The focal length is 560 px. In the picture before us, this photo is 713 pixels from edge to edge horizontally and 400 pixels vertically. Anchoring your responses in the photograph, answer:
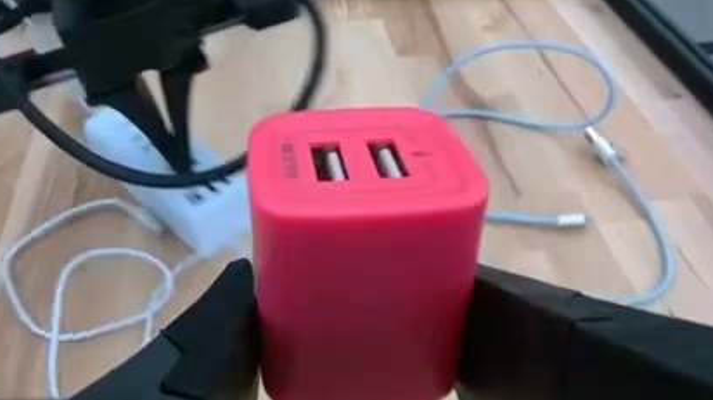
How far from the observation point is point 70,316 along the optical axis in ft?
1.039

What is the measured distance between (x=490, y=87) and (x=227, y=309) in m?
0.443

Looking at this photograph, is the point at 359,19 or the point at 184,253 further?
the point at 359,19

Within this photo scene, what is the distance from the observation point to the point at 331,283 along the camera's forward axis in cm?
7.9

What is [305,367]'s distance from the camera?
0.284ft

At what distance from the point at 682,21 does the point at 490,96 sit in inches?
75.77

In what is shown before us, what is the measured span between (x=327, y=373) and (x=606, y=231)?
1.142 ft

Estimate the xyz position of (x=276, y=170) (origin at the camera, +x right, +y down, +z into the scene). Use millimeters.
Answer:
(-12, -4, 80)

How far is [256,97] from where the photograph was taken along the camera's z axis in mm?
463

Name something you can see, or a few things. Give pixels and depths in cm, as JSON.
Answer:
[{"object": "red charger cube", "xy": [366, 248], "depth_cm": 7.7}]

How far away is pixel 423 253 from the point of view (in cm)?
8.0

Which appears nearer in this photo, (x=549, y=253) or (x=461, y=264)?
(x=461, y=264)

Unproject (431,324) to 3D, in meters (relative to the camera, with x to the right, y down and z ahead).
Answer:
(0.011, 0.019, 0.088)

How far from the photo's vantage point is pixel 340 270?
7.8 centimetres

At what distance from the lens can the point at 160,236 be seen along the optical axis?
0.362 meters

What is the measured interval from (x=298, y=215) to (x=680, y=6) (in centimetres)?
244.0

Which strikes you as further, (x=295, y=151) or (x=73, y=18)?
(x=73, y=18)

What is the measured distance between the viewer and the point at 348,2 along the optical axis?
57.4 centimetres
